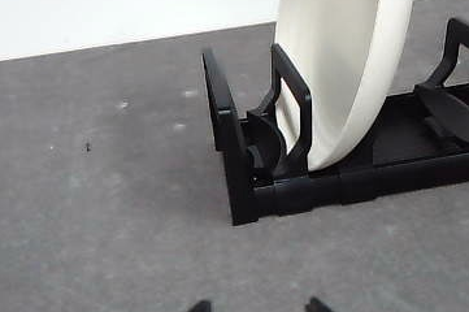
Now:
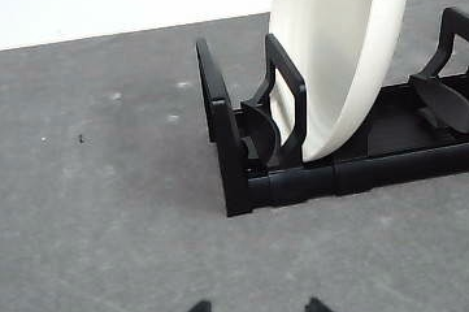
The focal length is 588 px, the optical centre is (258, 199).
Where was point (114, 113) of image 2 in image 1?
[122, 122]
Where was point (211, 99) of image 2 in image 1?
[217, 108]
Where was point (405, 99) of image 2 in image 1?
[411, 108]
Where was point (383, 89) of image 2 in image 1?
[389, 98]
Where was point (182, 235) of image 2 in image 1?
[188, 244]
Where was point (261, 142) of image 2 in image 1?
[267, 151]
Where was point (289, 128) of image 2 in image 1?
[294, 137]
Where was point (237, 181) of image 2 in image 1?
[242, 190]
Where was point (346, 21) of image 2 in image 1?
[351, 31]
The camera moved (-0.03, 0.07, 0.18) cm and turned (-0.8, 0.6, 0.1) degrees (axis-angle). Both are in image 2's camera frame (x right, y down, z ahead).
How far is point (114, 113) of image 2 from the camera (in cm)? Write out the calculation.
Same point in image 1: (122, 122)
Lens distortion: small
Corrected for the turn = (122, 122) rotated by (0.8, -0.6, -0.1) degrees = (115, 114)
Disparity in x = 115 - 114 = 1 px, too small to triangulate
Depth by eye: about 51.2 cm
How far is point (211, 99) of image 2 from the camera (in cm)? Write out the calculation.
Same point in image 1: (217, 108)
Lens distortion: small
Corrected for the turn = (217, 108) rotated by (0.8, -0.6, -0.1) degrees = (211, 100)
Disparity in y = 100 - 99 = 1 px, too small to triangulate
Depth by eye: about 33.6 cm
